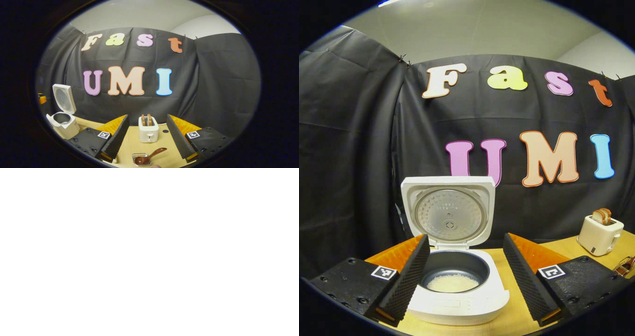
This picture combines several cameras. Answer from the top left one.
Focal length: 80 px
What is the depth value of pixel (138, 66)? 716 mm
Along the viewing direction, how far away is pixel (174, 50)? 797 mm
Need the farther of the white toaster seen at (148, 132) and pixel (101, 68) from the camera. Pixel (101, 68)
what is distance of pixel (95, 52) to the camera 618 mm
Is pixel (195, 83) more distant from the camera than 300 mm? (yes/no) Yes
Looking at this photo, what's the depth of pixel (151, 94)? 743 mm
